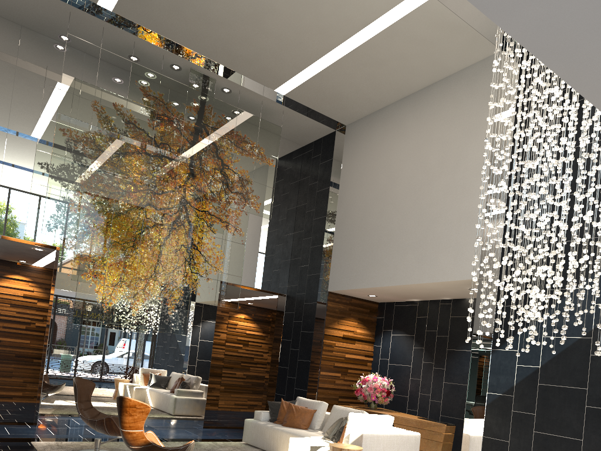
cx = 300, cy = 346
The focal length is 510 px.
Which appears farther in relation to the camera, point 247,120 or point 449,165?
point 247,120

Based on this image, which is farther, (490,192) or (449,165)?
(449,165)

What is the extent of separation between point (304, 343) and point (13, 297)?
5.92m

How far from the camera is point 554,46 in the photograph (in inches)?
81.3

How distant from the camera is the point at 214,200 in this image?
8.45m

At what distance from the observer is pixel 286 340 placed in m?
10.3

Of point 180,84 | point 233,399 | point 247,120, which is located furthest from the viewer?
point 233,399

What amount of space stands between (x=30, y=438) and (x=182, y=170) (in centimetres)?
461

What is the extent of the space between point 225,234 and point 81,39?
3365mm

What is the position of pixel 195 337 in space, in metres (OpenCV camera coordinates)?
(-1.94, -0.18, 9.33)

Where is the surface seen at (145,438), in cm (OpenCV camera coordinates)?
(-143, 84, 466)

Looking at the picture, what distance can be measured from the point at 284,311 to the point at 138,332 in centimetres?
307

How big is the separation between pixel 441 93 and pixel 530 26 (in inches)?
251

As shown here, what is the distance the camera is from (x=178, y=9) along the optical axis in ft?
22.3

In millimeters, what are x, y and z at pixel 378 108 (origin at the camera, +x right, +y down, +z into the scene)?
(1343, -4123, 8742)

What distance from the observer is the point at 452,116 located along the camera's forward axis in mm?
7443

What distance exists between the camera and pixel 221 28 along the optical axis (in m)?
7.08

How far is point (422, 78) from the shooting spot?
7739mm

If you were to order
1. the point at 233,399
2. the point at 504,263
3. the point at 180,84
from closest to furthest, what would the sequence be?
the point at 504,263 → the point at 180,84 → the point at 233,399

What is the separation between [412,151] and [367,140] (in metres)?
1.22

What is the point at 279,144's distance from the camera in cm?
915

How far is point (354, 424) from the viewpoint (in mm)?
6241

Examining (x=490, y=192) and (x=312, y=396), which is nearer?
(x=490, y=192)
